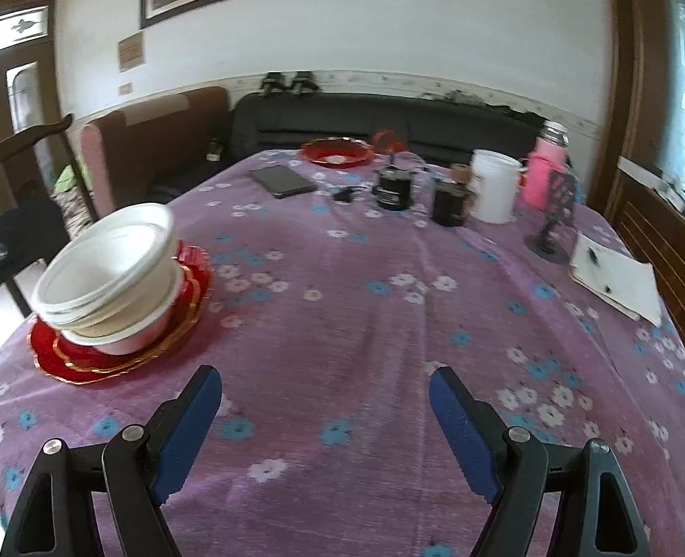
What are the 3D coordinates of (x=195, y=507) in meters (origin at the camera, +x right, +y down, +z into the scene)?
(-0.091, 0.146, 0.142)

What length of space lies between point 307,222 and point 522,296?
1.000 ft

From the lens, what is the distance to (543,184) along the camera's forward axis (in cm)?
51.1

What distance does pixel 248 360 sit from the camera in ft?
0.81

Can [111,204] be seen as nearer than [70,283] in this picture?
No

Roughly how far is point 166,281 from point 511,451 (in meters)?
0.25

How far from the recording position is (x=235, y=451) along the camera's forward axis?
18.1 centimetres

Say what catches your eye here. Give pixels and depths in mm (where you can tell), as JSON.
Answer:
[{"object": "white cup", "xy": [494, 184], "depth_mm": 437}, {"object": "notebook", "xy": [616, 279]}, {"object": "pink bottle", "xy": [545, 172]}, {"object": "dark tablet", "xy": [283, 181], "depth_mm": 567}, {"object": "purple flowered tablecloth", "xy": [355, 300], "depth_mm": 315}, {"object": "red plates", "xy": [145, 351], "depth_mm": 211}]

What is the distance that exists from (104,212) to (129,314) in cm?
138.3

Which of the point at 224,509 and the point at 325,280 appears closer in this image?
the point at 224,509

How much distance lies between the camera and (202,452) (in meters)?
0.18

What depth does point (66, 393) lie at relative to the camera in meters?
0.18

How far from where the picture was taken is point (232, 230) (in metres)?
0.41

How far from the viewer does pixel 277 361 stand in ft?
0.82

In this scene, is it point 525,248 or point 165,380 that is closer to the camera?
point 165,380

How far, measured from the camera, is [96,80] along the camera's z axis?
5.452 feet

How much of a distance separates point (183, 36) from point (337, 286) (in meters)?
2.26

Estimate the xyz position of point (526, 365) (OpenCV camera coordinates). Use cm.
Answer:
(17.5, 8.0, 25.0)
